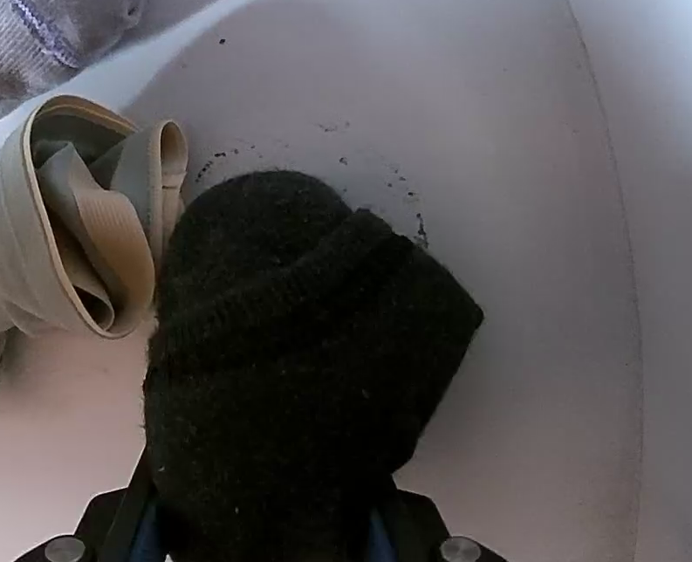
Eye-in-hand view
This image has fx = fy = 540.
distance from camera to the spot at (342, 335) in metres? Around 0.100 metres.
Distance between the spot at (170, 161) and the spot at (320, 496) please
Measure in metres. I'd say 0.097 metres.
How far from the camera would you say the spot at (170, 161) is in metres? Estimated at 0.140 metres.
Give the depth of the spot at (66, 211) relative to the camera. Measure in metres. Roughly 0.110 metres.
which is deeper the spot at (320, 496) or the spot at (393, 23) It would be the spot at (393, 23).
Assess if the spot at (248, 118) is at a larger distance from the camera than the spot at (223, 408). yep
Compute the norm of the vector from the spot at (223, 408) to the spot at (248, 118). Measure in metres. Approximately 0.085 metres.
